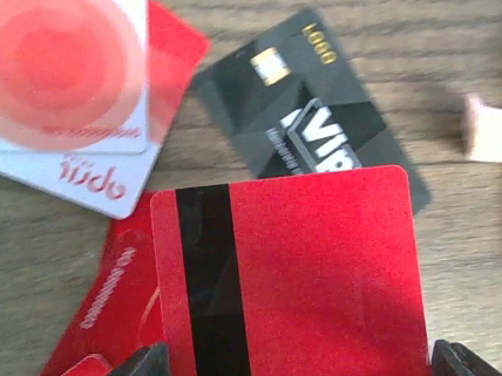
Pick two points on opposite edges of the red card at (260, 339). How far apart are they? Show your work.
Physical size ~ 5.2 cm
Edge pixels: (171, 349), (424, 322)
Size in pixels = sqrt((424 - 171)**2 + (349 - 322)**2) = 254 px
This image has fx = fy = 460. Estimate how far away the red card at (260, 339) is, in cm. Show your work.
Depth = focal length * physical size / size in pixels = 460 * 5.2 / 254 = 9.4 cm
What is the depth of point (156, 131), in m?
0.15
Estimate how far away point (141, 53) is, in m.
0.14
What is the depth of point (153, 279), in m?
0.14
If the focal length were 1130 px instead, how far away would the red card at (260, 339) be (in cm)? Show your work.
Depth = focal length * physical size / size in pixels = 1130 * 5.2 / 254 = 23.1 cm
